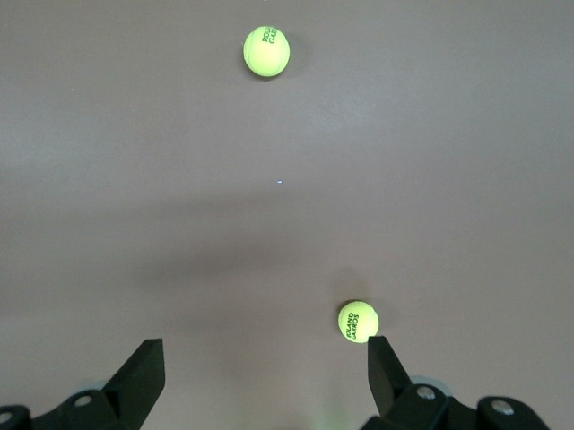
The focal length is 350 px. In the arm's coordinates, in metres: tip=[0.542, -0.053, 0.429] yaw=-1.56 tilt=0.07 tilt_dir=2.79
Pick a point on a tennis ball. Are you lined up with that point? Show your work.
Tennis ball: at (265, 47)
Going straight down, the gripper lands at: (286, 204)
Error right in the picture ≈ -0.024 m
Error up in the picture ≈ 0.236 m
Picture right, in the arm's axes = (cos(yaw), sin(yaw)) = (cos(-1.56), sin(-1.56)) = (0.011, -1.000)
Picture up, in the arm's axes = (-sin(yaw), cos(yaw)) = (1.000, 0.011)
Move = error right * picture right + error up * picture up = -0.024 * (0.011, -1.000) + 0.236 * (1.000, 0.011) = (0.236, 0.027) m
Target = tip + move = (0.542, -0.053) + (0.236, 0.027) = (0.778, -0.026) m
Length of the move = sqrt(0.236^2 + 0.027^2) = 0.238 m
Lined up (within 0.02 m)? 0.238 >= 0.02, so no
